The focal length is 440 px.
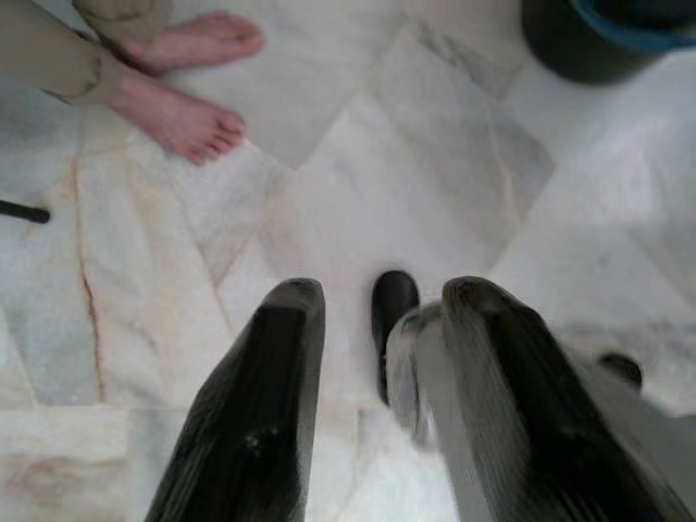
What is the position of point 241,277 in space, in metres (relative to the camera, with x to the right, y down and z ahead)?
(-0.163, 0.026, 0.658)

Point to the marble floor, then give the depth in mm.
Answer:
(359, 162), 671 mm

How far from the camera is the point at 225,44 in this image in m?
0.677

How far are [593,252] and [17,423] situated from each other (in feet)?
2.951

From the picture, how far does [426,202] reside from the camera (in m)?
0.661

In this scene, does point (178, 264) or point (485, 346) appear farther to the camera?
point (178, 264)

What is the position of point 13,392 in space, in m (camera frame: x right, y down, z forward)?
(-0.510, 0.200, 0.663)

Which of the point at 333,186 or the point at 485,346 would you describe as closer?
the point at 485,346

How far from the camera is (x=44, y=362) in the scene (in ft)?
2.180

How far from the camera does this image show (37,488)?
0.652m

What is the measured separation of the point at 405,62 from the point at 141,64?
399mm

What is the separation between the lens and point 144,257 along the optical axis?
671 mm

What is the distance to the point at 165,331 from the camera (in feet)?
2.162

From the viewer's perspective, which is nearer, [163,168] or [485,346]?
[485,346]

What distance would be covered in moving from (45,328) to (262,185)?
1.310 feet

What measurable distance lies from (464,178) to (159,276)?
488 mm

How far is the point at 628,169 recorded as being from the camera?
66.4 cm

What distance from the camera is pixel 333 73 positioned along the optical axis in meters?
0.692
